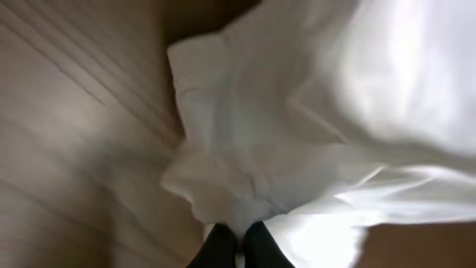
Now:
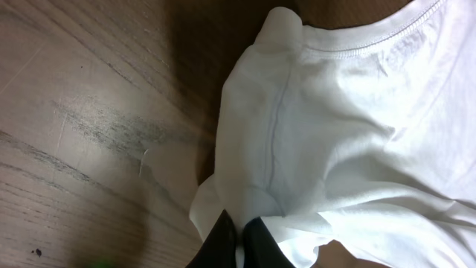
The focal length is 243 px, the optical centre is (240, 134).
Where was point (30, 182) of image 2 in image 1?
out of view
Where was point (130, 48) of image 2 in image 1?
[111, 73]
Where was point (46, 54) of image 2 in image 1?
[13, 73]
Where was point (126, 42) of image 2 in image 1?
[107, 66]
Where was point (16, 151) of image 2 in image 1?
out of view
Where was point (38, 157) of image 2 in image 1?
out of view
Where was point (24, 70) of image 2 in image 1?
out of view
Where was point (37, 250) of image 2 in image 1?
out of view
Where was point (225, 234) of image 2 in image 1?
on the gripper
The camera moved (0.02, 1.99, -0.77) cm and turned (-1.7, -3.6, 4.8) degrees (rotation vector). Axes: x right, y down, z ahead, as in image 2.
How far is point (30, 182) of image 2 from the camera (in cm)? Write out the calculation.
In image 1: out of view, so can't triangulate
Depth by eye ≈ 15.7 cm
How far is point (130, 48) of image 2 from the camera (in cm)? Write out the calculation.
In image 1: (111, 73)
Lens distortion: small
Corrected for the turn = (111, 73) rotated by (1.7, 3.6, -4.8) degrees = (124, 77)
Disparity in y = 77 − 48 = 29 px
Pixels from centre = 77 − 134 = -57 px
Depth = (focal length × move down − pixels from centre × move ahead) ÷ disparity = (243 × 1.99 − (-57) × (-0.77)) ÷ 29 = (483.57 − 43.89) ÷ 29 = 439.68 ÷ 29 = 15.2 cm
